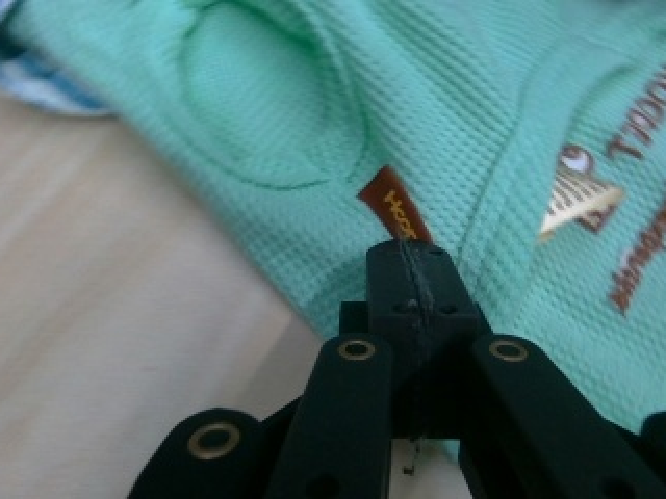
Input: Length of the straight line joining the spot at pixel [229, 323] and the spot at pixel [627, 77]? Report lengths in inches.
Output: 5 inches
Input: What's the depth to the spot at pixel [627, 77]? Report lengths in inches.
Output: 5 inches
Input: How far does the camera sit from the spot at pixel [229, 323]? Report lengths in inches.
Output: 4 inches
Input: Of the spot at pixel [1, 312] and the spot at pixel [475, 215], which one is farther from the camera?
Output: the spot at pixel [1, 312]
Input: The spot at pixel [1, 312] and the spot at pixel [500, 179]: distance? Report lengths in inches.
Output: 5 inches
